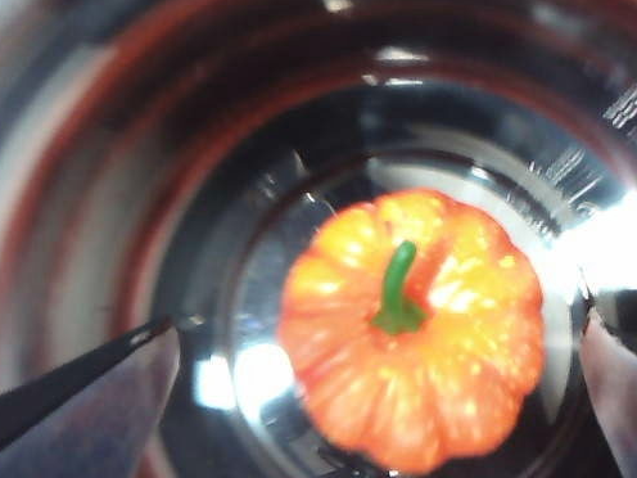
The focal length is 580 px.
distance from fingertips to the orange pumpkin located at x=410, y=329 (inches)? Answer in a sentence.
The distance separating the orange pumpkin located at x=410, y=329 from the fingertips is 0.5 inches.

